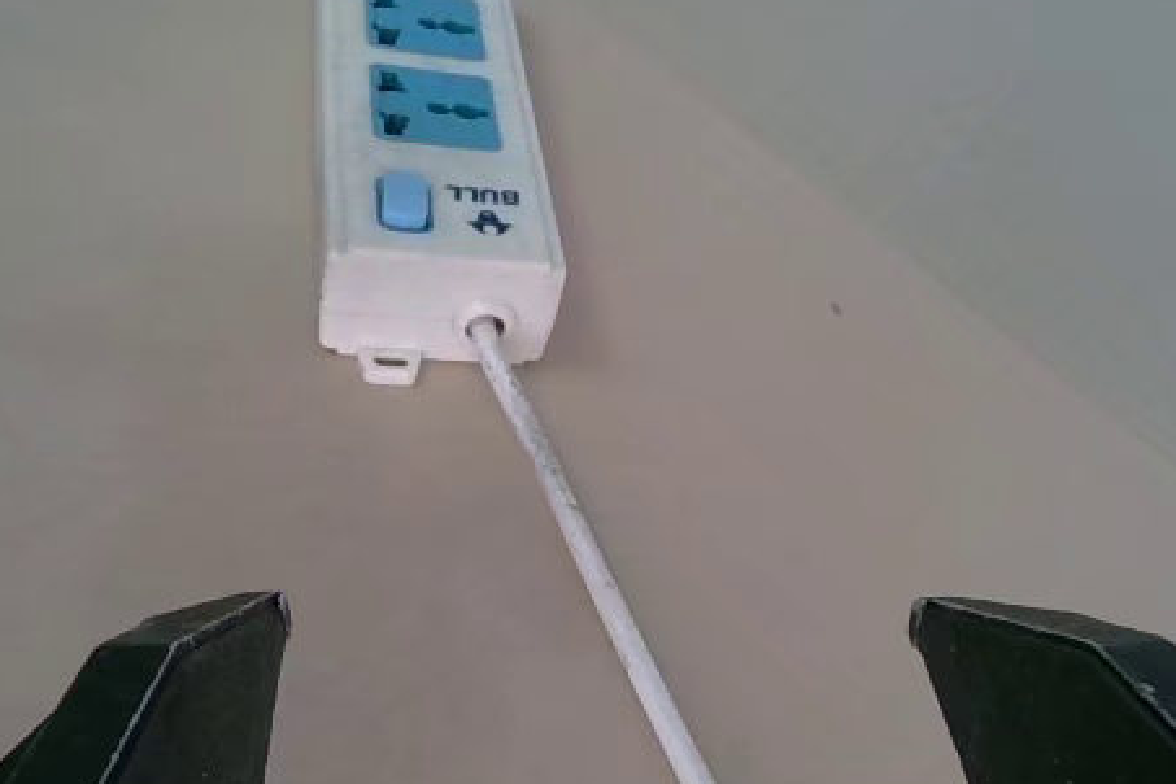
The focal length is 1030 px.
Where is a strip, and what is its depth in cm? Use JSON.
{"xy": [437, 110], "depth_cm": 26.9}
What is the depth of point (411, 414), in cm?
25.8
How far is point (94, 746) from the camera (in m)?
0.066
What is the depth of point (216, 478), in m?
0.232
